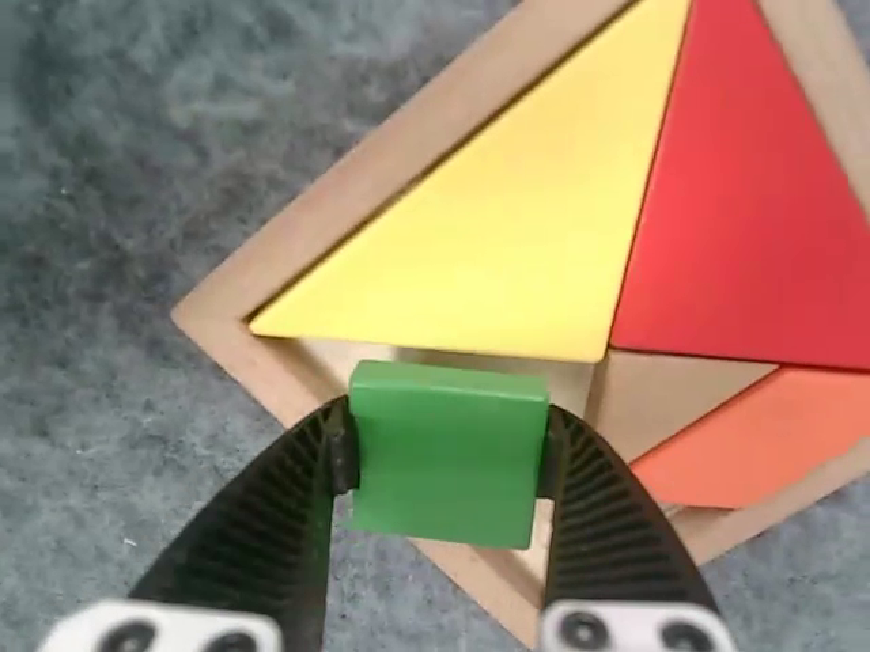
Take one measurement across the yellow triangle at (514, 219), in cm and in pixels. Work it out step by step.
Actual size ≈ 4.7 cm
Endpoints: (458, 151), (608, 334)
Size in pixels = √((608 − 458)² + (334 − 151)²) = 237 px
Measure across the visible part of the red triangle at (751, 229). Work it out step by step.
Actual size ≈ 6.1 cm
Endpoints: (740, 357), (769, 31)
Size in pixels = √((769 − 740)² + (357 − 31)²) = 327 px
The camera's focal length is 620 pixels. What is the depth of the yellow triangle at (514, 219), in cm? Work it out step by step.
Depth = focal length × actual size / size in pixels = 620 × 4.7 / 237 = 12.3 cm
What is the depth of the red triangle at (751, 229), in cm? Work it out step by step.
Depth = focal length × actual size / size in pixels = 620 × 6.1 / 327 = 11.6 cm
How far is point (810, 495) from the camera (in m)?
0.144
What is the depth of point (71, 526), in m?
0.153
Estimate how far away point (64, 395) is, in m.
0.139
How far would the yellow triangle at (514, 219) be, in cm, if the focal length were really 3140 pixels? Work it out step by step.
Depth = focal length × actual size / size in pixels = 3140 × 4.7 / 237 = 62.3 cm
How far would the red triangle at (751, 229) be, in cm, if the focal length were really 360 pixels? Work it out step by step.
Depth = focal length × actual size / size in pixels = 360 × 6.1 / 327 = 6.7 cm
